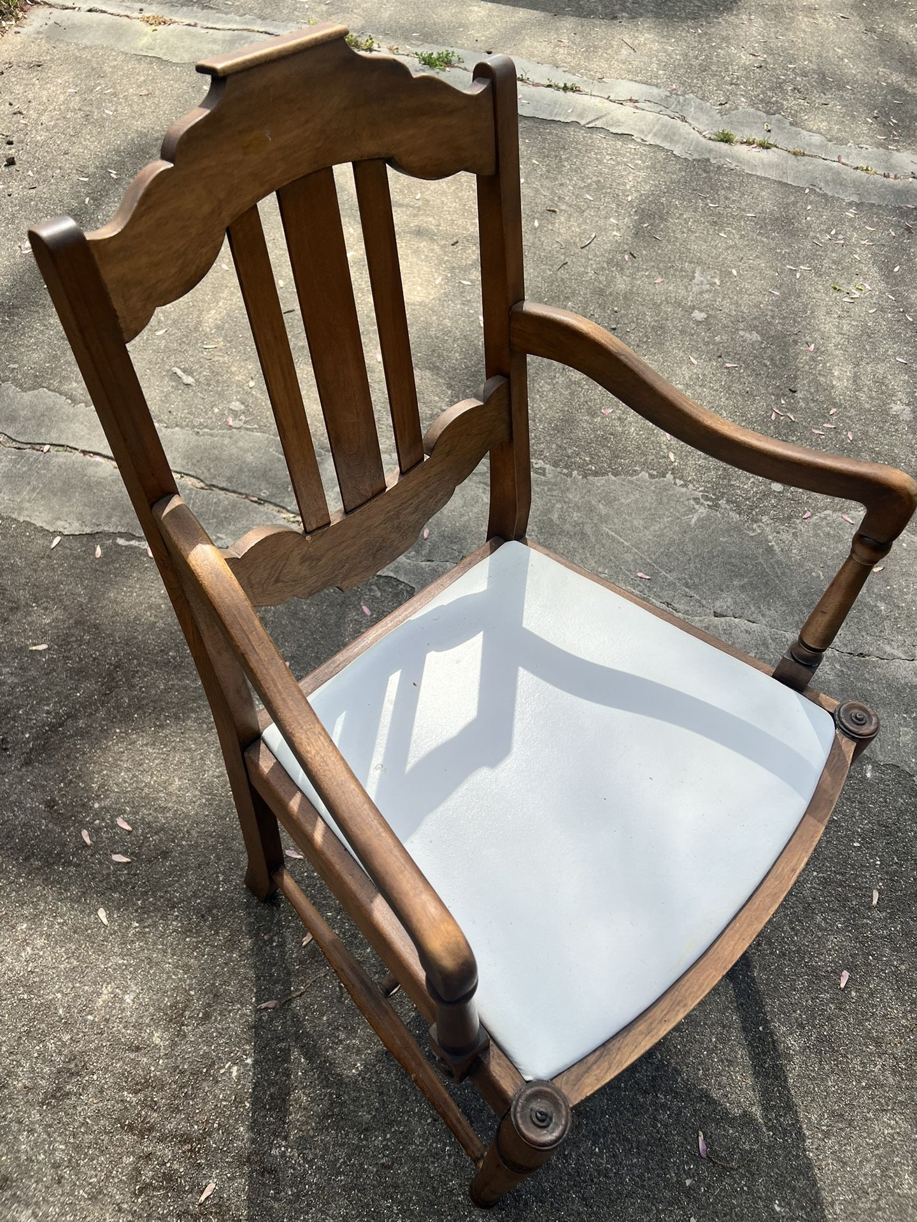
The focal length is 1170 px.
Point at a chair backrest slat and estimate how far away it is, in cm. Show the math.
Position in the image: (332, 331)
Edges: (305, 177), (363, 503)
Apparent size = sqrt((363 - 305)**2 + (503 - 177)**2) = 331 px
Physical size ~ 30.0 cm
Distance from the camera = focal length * physical size / apparent size = 1170 * 30.0 / 331 = 106.0 cm
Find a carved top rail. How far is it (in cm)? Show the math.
Position in the image: (279, 151)
Edges: (92, 249), (488, 81)
Apparent size = sqrt((488 - 92)**2 + (249 - 81)**2) = 430 px
Physical size ~ 33.6 cm
Distance from the camera = focal length * physical size / apparent size = 1170 * 33.6 / 430 = 91.4 cm
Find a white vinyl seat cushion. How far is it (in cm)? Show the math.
Position in the image: (572, 787)
Edges: (430, 601), (700, 953)
Apparent size = sqrt((700 - 430)**2 + (953 - 601)**2) = 444 px
Physical size ~ 42.8 cm
Distance from the camera = focal length * physical size / apparent size = 1170 * 42.8 / 444 = 112.8 cm
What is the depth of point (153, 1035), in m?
1.417
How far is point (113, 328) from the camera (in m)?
0.891
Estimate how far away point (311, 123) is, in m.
0.940
